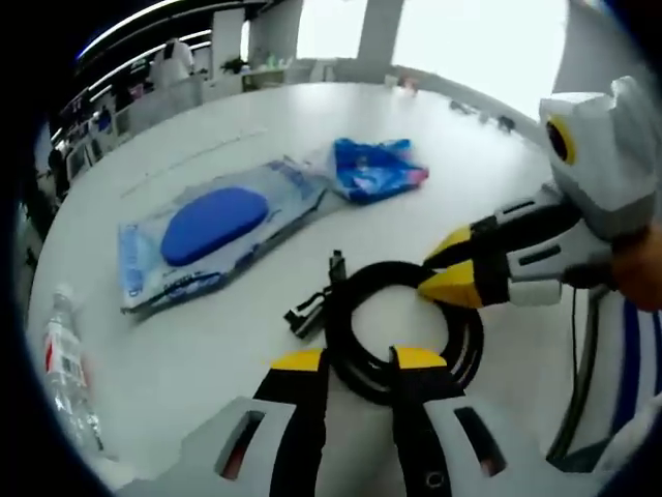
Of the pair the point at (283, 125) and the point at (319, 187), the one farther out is the point at (283, 125).
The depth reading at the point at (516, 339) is 5.5 inches.
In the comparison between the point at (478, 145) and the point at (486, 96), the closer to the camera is the point at (478, 145).
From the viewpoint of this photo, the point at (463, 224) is 8.8 inches away.
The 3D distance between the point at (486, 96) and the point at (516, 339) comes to 87.9 inches.
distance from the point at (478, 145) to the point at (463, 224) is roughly 15.8 inches
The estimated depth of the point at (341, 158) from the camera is 8.4 inches.
